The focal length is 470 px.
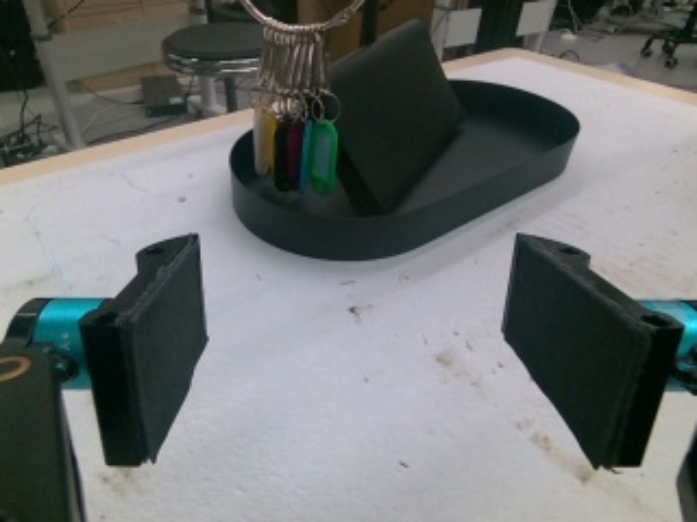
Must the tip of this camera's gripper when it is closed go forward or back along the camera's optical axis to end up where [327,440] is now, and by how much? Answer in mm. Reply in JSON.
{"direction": "forward", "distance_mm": 74}

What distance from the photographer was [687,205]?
35.0cm

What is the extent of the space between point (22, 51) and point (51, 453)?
2741mm

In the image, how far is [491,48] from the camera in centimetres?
137.6

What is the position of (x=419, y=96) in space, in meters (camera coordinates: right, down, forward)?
(0.054, -0.128, 0.373)

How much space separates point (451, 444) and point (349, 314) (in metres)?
0.081

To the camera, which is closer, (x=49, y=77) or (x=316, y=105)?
(x=316, y=105)

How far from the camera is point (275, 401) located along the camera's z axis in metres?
0.200

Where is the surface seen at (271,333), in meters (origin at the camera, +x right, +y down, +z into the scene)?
(-0.038, 0.036, 0.230)

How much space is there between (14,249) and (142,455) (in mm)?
260

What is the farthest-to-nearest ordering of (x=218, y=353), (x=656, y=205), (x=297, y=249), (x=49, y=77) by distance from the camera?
(x=49, y=77) > (x=656, y=205) > (x=297, y=249) > (x=218, y=353)

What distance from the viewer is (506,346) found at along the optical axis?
0.764 feet

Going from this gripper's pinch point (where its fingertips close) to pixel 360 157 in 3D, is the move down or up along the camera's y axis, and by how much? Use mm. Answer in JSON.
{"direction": "up", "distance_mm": 73}

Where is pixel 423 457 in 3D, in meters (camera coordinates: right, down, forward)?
(0.029, 0.076, 0.185)

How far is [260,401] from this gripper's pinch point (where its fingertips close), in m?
0.108

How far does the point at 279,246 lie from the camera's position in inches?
11.10

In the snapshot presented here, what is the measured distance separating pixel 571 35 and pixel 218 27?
9.941 feet

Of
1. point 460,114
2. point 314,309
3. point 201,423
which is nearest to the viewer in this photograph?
point 201,423

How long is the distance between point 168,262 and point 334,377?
13.6cm

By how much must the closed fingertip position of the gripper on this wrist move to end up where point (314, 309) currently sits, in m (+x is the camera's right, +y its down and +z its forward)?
(-0.019, 0.018, 0.131)

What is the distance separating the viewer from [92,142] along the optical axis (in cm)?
175.4

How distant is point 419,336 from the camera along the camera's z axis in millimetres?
235

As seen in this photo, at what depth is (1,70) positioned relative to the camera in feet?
6.888

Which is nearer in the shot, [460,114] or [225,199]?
[225,199]

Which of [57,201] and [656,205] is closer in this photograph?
[57,201]

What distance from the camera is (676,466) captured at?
0.624ft

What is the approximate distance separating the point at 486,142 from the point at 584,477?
0.993ft
